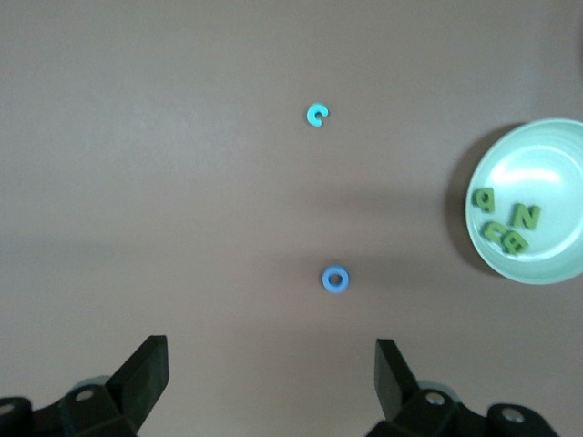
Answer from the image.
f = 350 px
gripper translation to the small green letter @ column 525, row 216: 29 cm right, 5 cm up, 27 cm forward
Euclidean distance to the green plate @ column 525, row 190 from fingertips: 42 cm
